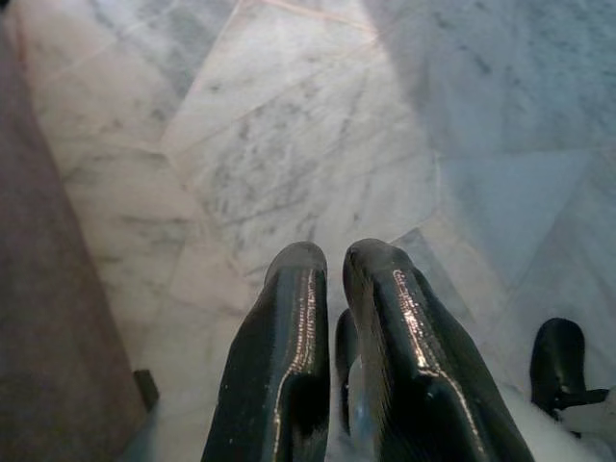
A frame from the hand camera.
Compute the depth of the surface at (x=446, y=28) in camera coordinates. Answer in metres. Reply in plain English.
The camera is separated from the surface at (x=446, y=28) by 0.659 metres.
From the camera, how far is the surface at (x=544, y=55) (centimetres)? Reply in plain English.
The z-distance from the camera to the surface at (x=544, y=55) is 64.2 centimetres.
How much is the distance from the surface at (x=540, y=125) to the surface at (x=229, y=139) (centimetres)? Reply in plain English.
distance from the surface at (x=540, y=125) to the surface at (x=229, y=139) is roughly 50.9 centimetres
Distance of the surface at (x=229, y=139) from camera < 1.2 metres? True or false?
true
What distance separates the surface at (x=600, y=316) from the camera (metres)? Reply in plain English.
The surface at (x=600, y=316) sits 0.608 metres from the camera.
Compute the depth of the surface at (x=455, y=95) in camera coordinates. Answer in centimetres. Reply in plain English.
The z-distance from the camera to the surface at (x=455, y=95) is 64.5 centimetres.
